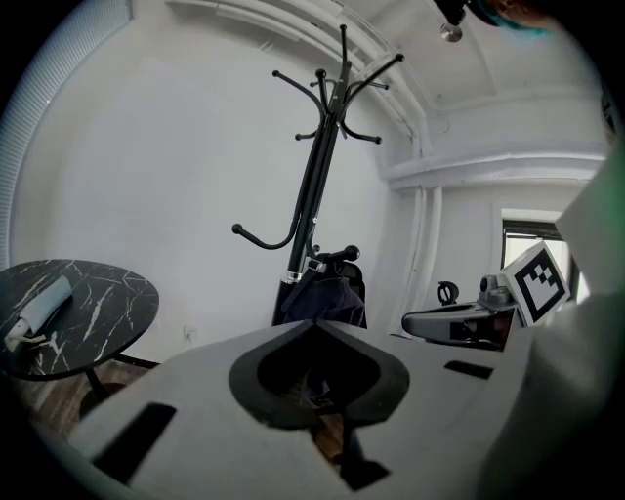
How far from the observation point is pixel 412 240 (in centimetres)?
130.8

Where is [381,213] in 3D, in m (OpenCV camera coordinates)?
(0.727, -0.378, 1.455)

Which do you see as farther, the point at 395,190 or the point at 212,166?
the point at 395,190

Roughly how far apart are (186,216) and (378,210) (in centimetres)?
158.0

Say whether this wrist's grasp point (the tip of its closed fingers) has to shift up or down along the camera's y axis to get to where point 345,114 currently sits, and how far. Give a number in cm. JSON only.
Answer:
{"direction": "up", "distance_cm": 40.1}

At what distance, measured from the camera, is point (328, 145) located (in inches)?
11.24

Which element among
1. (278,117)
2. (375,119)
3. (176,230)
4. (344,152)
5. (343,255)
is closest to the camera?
(343,255)

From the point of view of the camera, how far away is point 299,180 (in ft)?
3.057

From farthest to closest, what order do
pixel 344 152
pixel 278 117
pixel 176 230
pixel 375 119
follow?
pixel 375 119 → pixel 344 152 → pixel 278 117 → pixel 176 230

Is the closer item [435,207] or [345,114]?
[345,114]

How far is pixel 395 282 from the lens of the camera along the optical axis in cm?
141.7

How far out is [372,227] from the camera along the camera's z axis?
139.1 cm

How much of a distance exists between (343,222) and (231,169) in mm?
870

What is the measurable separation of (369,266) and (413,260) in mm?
442

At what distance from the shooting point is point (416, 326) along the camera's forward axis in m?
0.138

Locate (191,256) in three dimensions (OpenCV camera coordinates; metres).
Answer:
(-0.646, 0.040, 0.659)

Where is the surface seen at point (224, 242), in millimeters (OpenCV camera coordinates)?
(-490, -35, 745)

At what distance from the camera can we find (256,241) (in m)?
0.275

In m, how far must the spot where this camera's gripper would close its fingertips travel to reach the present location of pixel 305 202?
0.228

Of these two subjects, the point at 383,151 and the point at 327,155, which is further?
the point at 383,151

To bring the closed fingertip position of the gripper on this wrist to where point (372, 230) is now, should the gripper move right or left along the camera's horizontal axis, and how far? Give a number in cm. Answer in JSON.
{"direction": "right", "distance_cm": 58.4}

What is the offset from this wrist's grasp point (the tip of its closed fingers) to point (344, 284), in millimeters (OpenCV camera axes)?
(30, -11, 61)

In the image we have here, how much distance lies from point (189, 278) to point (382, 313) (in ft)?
5.616

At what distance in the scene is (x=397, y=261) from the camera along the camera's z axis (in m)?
1.440

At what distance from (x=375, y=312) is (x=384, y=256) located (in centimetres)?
63.1

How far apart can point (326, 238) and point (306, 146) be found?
689 mm

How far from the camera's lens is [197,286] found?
0.686m
